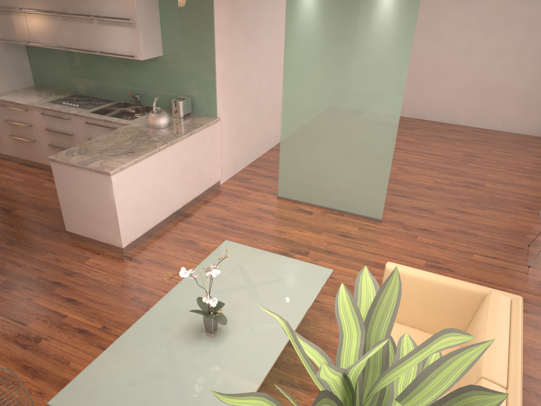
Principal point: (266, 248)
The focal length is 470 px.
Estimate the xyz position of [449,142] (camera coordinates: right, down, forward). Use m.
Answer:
(3.06, -1.77, 7.82)

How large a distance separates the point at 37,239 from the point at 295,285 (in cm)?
302

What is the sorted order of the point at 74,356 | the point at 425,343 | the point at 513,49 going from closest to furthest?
the point at 425,343 < the point at 74,356 < the point at 513,49

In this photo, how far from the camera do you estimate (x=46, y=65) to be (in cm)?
641

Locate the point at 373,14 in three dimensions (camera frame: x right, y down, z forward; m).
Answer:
(1.01, -2.20, 4.40)

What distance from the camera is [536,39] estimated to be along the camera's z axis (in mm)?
7589

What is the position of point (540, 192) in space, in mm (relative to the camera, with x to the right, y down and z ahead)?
(3640, -747, 6202)

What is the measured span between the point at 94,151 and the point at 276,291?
2.50 metres

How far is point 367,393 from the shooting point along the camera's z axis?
958mm

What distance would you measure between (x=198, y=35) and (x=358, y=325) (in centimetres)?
516

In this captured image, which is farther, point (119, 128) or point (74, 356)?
point (119, 128)

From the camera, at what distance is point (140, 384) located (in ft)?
8.32

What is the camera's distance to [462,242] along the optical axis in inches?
198

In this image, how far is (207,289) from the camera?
10.7 ft

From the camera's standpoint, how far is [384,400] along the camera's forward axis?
1041 millimetres

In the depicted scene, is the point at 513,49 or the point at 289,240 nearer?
the point at 289,240

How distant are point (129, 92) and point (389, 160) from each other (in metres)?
3.23

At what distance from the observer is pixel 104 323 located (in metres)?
3.78

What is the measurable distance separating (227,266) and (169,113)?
9.74 feet

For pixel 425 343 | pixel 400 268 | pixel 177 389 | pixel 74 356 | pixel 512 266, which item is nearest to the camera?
pixel 425 343

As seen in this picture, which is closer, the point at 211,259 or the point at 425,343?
the point at 425,343

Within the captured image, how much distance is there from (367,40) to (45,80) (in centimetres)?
458

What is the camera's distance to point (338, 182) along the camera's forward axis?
5.37 meters
